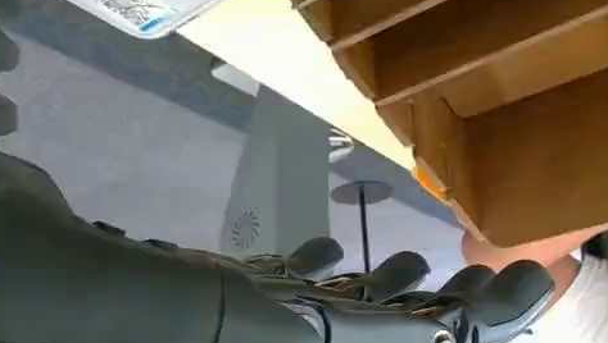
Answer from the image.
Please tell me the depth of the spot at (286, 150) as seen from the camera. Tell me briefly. The distance from the camera to the spot at (286, 150) is 1395 mm.
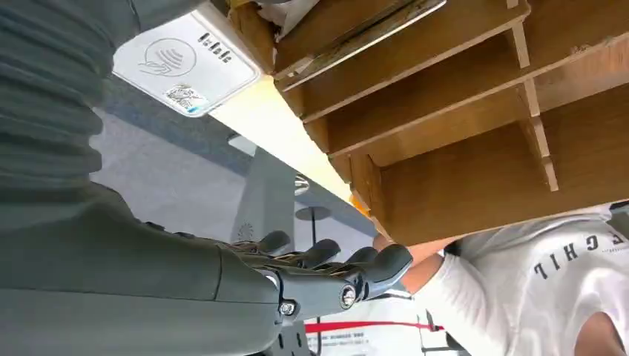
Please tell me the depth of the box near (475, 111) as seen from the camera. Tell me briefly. The distance from the camera to the box near (475, 111) is 194 mm.
